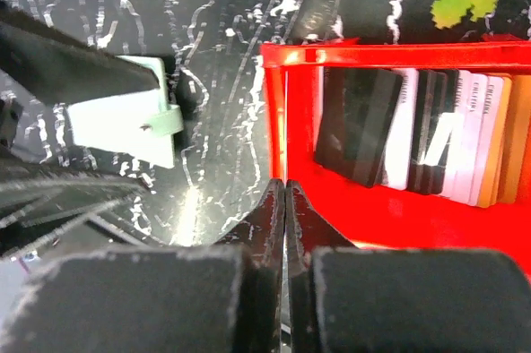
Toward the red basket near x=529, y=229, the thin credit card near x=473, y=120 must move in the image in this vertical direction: down.
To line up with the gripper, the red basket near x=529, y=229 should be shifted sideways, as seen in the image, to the left.
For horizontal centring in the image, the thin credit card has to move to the left.
